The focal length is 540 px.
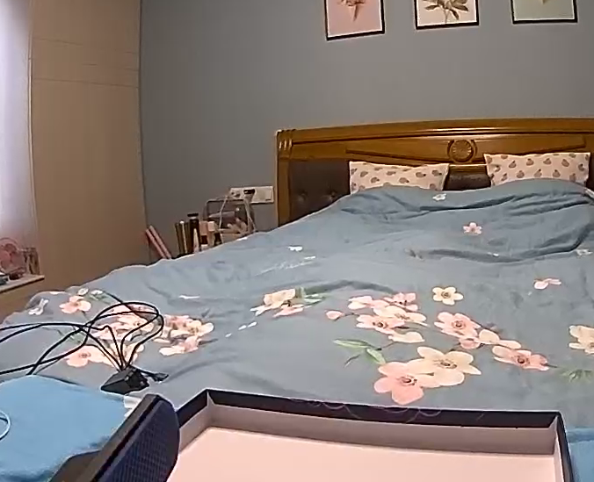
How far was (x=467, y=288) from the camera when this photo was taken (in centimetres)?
104.4

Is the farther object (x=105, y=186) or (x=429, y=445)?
(x=105, y=186)

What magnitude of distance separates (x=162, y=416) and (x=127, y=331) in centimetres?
102.7

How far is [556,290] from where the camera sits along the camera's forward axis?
1078 mm

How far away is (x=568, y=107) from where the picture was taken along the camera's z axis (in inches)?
82.65

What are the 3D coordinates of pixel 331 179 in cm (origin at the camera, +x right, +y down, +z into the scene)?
(15.8, -28.4, 249.6)

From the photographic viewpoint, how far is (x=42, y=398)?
1.724 feet

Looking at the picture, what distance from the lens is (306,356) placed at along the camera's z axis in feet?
2.330

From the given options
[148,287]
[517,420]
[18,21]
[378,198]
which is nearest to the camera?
[517,420]

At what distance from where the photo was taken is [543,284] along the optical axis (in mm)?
1133

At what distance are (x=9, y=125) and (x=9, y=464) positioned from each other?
98.66 inches

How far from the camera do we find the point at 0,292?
221.9cm

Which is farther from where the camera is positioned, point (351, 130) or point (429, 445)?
point (351, 130)

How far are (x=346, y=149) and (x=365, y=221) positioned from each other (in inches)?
23.99

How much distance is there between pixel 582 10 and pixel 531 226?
44.14 inches

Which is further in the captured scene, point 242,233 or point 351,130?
point 242,233

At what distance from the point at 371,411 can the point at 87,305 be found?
96.9 centimetres

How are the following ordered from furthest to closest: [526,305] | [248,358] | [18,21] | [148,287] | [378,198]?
[18,21]
[378,198]
[148,287]
[526,305]
[248,358]

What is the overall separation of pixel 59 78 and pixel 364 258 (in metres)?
2.055

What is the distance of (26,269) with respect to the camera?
248.8cm

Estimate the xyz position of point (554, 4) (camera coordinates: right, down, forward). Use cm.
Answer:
(110.8, -107.5, 204.5)

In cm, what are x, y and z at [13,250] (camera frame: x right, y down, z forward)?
(-144.6, 4.2, 246.8)

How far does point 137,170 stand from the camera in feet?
10.144
